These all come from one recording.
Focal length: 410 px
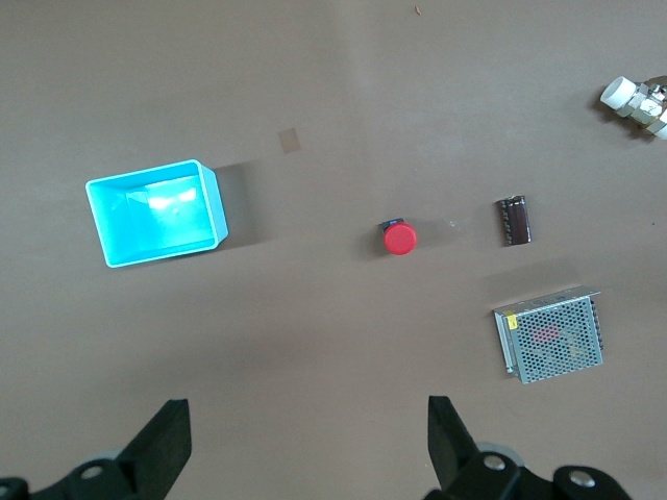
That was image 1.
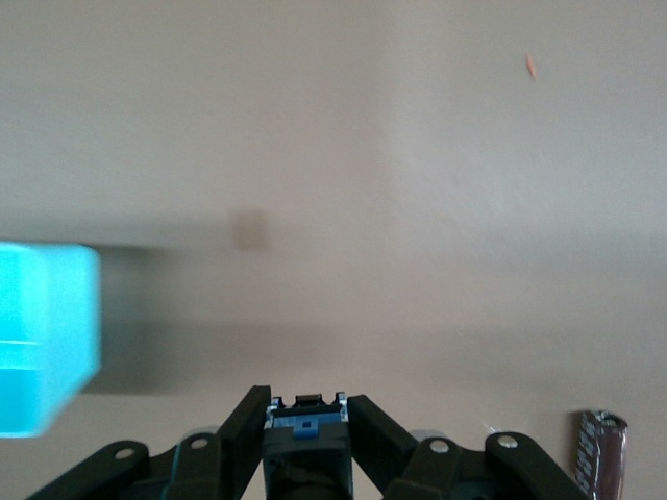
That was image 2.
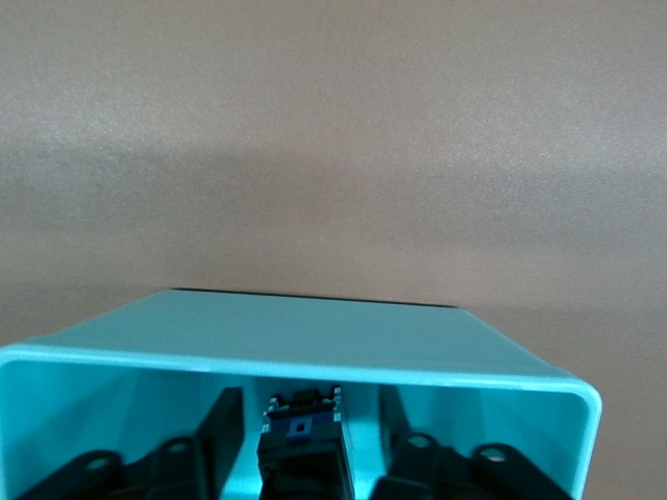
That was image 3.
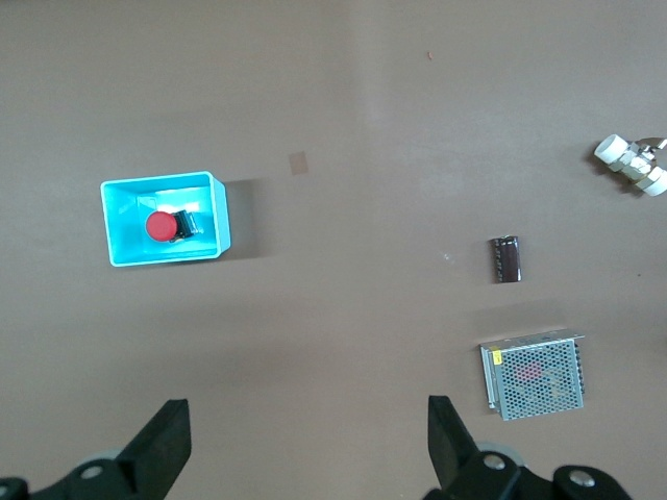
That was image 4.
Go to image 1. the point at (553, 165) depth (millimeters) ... 533
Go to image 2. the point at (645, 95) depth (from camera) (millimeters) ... 289
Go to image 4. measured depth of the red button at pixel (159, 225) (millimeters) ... 501
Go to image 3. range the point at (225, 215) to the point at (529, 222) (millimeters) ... 118
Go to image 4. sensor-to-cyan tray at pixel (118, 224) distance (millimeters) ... 532
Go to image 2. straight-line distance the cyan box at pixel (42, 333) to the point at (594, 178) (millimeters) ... 377
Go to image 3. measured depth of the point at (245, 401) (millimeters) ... 170
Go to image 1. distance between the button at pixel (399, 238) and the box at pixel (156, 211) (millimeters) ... 334
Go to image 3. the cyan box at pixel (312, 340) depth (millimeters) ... 110
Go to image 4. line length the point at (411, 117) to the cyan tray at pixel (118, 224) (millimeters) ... 420
